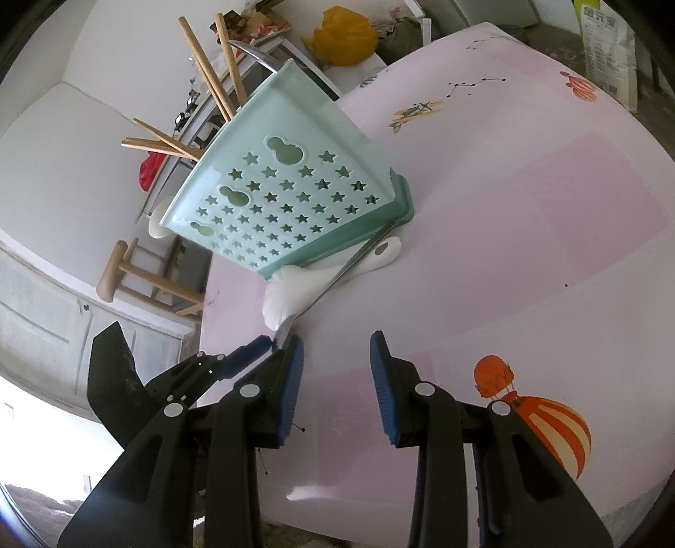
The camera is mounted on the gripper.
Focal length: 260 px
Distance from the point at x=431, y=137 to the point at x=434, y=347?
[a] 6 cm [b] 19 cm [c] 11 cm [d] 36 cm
[b]
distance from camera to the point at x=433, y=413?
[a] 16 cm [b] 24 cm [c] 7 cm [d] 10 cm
[c]
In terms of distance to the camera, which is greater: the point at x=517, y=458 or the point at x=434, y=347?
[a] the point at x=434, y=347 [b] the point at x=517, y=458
[a]
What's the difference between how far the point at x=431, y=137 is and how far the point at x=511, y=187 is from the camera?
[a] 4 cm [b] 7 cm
[b]
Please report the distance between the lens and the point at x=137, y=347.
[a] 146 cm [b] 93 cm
[a]
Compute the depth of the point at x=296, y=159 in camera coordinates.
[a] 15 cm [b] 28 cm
[a]
